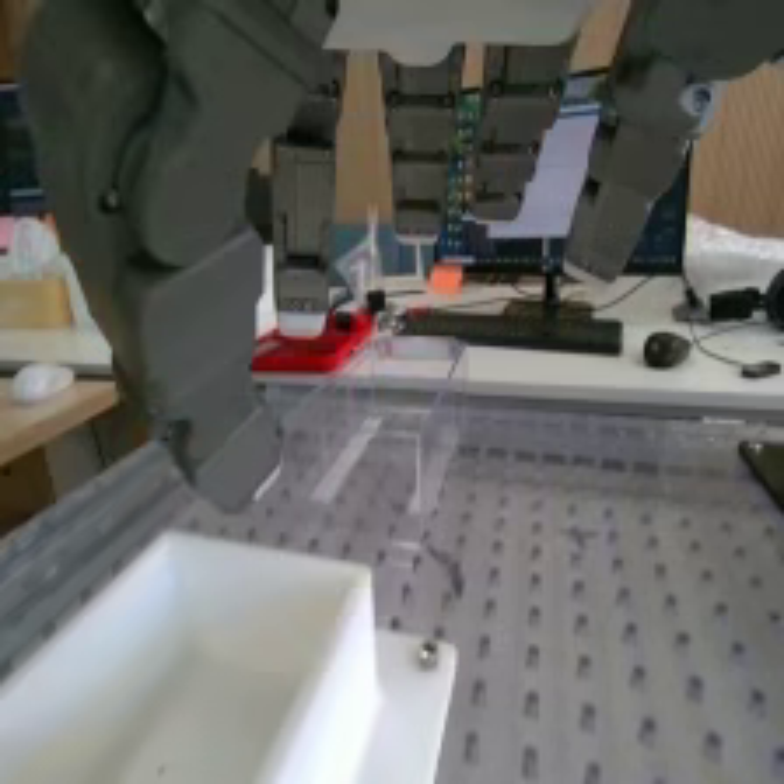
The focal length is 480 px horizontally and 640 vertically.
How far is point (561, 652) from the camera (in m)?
0.24
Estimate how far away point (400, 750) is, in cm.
19.9
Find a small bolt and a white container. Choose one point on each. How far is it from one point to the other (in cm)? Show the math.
Small bolt: at (428, 652), depth ≈ 23.7 cm
White container: at (204, 659), depth ≈ 22.4 cm
Difference in the image plane ≈ 10.6 cm
Depth difference = 23.7 − 22.4 = 1.3 cm
Distance = √(difference in the image plane² + depth difference²) = √(10.6² + 1.3²) = 10.7 cm
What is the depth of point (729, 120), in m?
2.13
